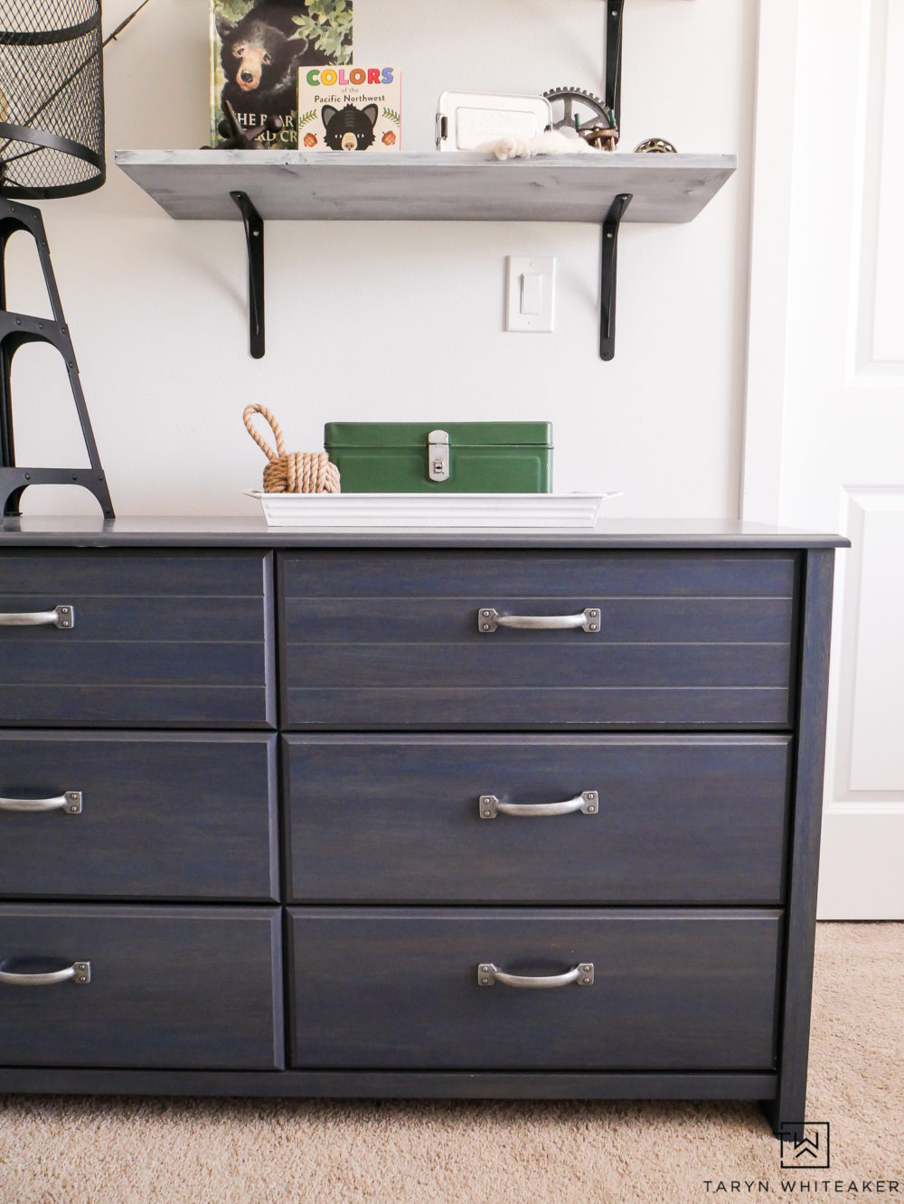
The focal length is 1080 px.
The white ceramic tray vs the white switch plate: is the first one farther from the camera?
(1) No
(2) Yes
(1)
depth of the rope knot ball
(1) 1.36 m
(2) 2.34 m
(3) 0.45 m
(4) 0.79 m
(1)
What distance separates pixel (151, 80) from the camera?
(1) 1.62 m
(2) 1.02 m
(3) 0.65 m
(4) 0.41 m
(1)
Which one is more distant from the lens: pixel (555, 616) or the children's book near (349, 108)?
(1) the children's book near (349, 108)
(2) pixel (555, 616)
(1)
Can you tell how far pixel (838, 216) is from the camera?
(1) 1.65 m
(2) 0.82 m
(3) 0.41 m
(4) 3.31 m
(1)
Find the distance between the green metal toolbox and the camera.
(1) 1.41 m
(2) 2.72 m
(1)
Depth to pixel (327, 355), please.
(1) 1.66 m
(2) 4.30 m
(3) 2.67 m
(1)
